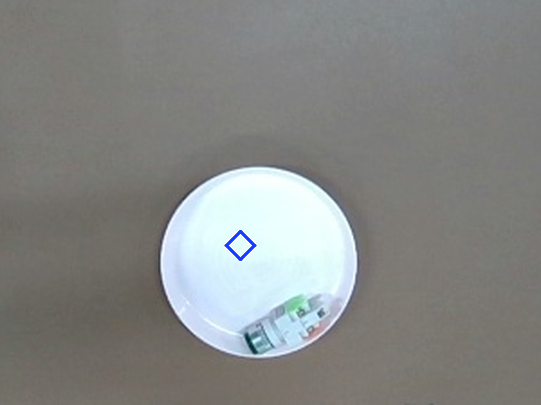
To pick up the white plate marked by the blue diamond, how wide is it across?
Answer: 188mm
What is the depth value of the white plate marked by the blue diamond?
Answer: 667mm
